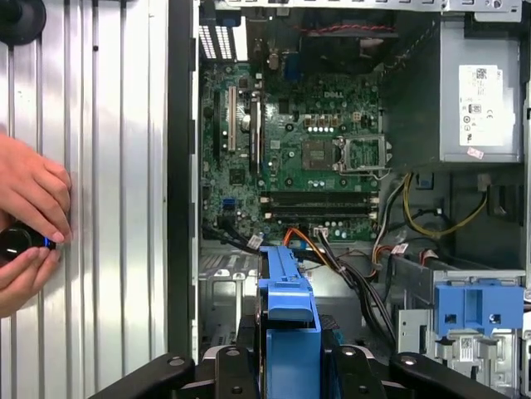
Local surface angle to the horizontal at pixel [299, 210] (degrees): 4 degrees
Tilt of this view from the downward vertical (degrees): 1 degree
